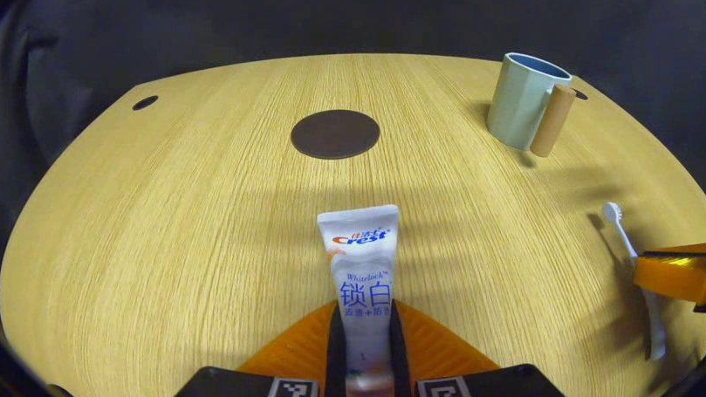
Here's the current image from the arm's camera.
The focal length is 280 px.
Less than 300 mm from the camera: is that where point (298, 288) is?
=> Yep.
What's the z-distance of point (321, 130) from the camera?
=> 270 mm.
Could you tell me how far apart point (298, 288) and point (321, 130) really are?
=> 177 mm.
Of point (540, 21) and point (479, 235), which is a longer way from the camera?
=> Point (540, 21).
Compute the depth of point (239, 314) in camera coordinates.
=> 147 mm.
